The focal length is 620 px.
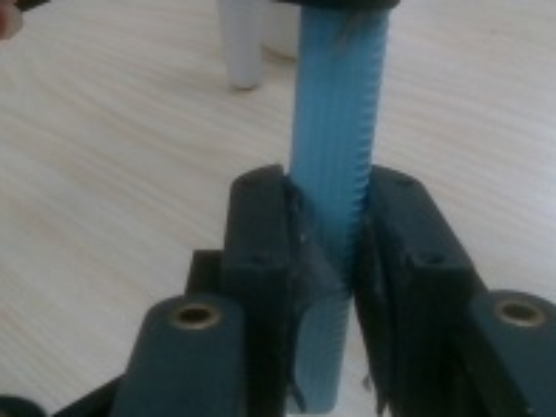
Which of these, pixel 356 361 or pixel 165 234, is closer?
pixel 356 361

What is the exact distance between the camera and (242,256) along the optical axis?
0.228 feet

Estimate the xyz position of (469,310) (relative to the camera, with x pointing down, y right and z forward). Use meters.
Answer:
(0.011, 0.021, 0.069)

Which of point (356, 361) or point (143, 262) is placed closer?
point (356, 361)

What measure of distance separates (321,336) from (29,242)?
183 mm

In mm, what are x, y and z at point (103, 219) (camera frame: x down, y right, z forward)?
(4, -70, 248)

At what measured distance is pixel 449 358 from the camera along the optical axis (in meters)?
0.073

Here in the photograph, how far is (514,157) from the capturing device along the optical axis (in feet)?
0.874

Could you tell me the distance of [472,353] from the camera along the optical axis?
6.6 cm

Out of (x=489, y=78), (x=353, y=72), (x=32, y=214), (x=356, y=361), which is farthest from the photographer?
(x=489, y=78)

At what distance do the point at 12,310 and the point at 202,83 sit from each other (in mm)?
157

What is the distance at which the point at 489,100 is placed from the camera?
29.9 cm

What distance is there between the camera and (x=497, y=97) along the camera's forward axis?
30.0 cm

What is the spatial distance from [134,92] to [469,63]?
17.7 centimetres

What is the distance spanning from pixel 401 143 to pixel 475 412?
21.6 centimetres

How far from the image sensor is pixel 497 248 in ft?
0.748

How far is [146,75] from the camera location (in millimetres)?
331

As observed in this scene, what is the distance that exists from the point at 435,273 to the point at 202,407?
30mm

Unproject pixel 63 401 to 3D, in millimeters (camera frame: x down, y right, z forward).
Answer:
(58, -65, 188)

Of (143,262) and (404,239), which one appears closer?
(404,239)

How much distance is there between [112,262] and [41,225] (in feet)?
0.129

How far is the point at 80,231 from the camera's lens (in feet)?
0.799

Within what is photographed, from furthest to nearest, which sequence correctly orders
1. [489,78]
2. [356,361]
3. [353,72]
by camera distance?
[489,78], [356,361], [353,72]
